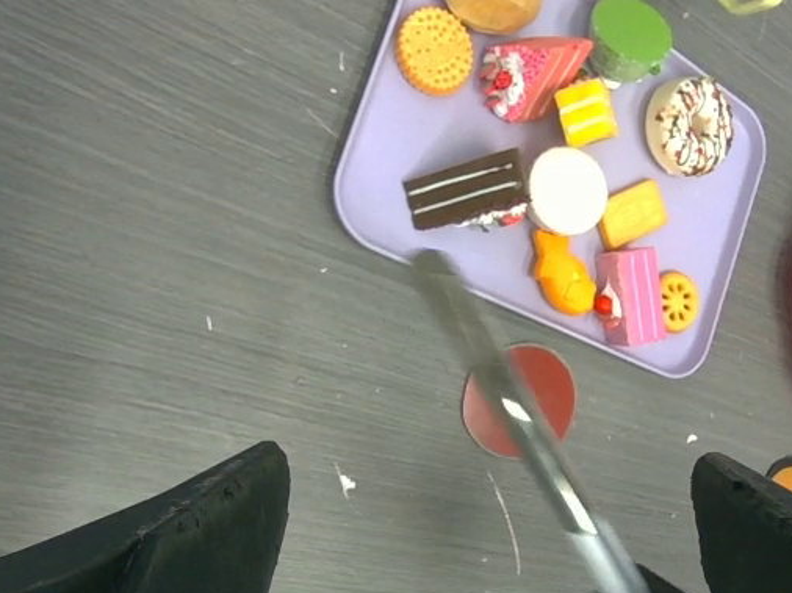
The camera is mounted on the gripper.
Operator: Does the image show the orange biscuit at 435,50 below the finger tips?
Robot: No.
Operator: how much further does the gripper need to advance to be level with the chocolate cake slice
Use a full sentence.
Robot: The gripper's remaining advance to be level with the chocolate cake slice is 256 millimeters.
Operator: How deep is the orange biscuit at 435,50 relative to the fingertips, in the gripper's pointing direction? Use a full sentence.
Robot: The remaining forward travel before the fingers are even with the orange biscuit at 435,50 is 319 millimeters.
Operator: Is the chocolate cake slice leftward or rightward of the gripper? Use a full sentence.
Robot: To grasp the chocolate cake slice, the jaws have to slide left.
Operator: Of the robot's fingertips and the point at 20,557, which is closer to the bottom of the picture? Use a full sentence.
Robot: The point at 20,557 is closer to the bottom edge than the robot's fingertips.
